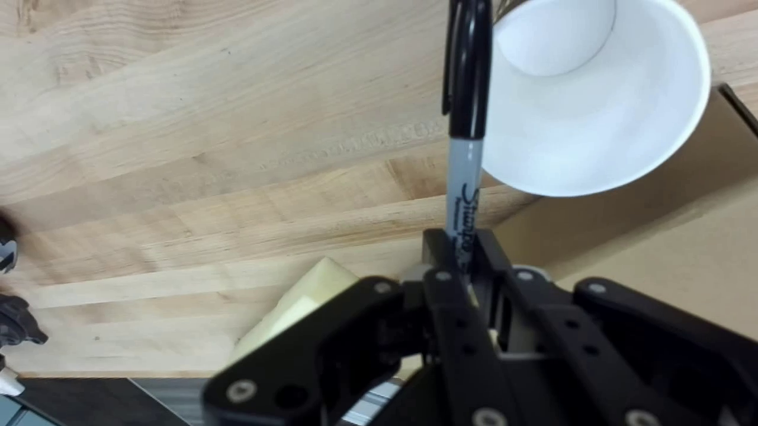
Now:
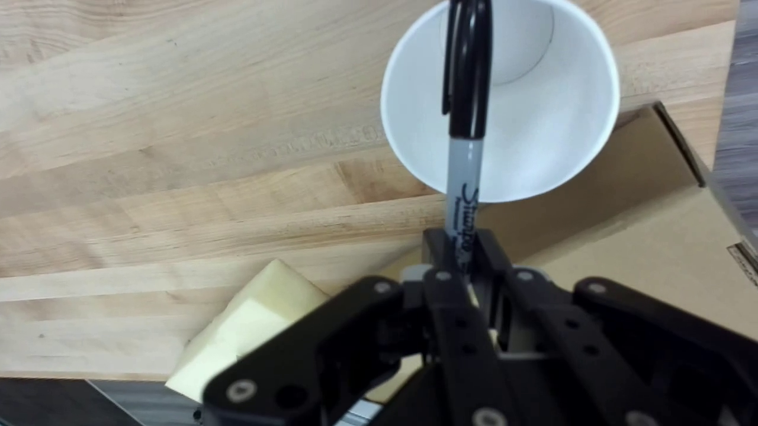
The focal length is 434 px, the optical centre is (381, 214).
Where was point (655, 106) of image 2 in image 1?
[721, 89]
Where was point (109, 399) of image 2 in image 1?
[150, 395]
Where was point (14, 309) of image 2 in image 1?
[72, 313]
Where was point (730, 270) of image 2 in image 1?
out of view
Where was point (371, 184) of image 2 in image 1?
[422, 180]
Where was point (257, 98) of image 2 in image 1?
[309, 101]
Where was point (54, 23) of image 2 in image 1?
[112, 40]
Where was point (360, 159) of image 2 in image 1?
[411, 156]
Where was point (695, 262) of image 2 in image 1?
out of view
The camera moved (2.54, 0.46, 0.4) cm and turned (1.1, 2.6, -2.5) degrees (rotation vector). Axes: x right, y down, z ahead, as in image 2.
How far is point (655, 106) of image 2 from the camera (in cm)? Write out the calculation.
Same point in image 1: (721, 89)
Lens distortion: small
With the camera's turn undone = (721, 89) rotated by (-1.1, -2.6, 2.5) degrees = (693, 116)
Parallax in x = 693 - 655 = 38 px
Pixels from centre = 693 - 381 = 312 px
Depth = (focal length × move right - pixels from centre × move ahead) / parallax = (434 × 2.54 - 312 × 0.4) / 38 = (1102.36 - 124.8) / 38 = 977.56 / 38 = 25.7 cm
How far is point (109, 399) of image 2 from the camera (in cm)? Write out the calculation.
Same point in image 1: (150, 395)
Lens distortion: small
With the camera's turn undone = (150, 395) rotated by (-1.1, -2.6, 2.5) degrees = (114, 399)
Parallax in x = 114 - 109 = 5 px, too small to triangulate
Estimated depth ≈ 300.0 cm
